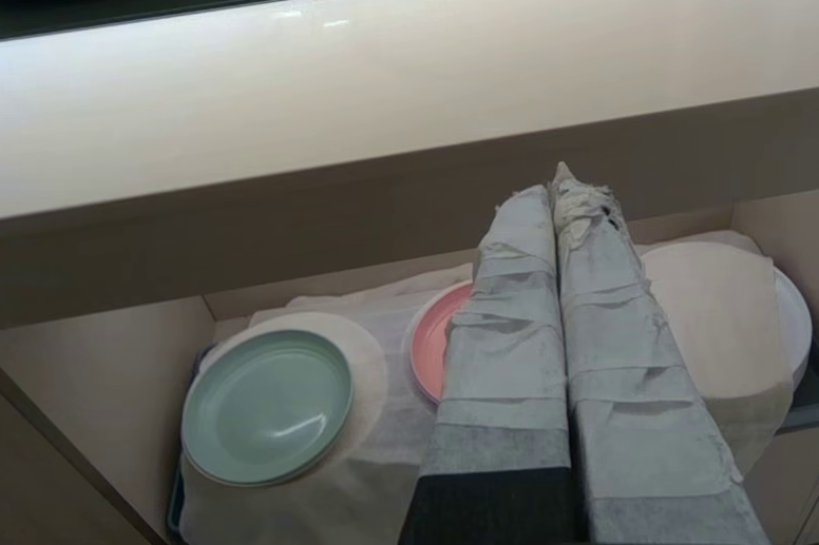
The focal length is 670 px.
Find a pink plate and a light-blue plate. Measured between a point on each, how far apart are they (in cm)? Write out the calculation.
Pink plate: pixel (421, 338), depth ≈ 80.8 cm
Light-blue plate: pixel (270, 396), depth ≈ 77.5 cm
Gap in the image plane ≈ 18.2 cm
Depth gap = 80.8 - 77.5 = 3.3 cm
Total distance = √(gap in the image plane² + depth gap²) = √(18.2² + 3.3²) = 18.5 cm
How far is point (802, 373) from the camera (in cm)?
77.8
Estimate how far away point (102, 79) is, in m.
0.517
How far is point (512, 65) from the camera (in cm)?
48.3
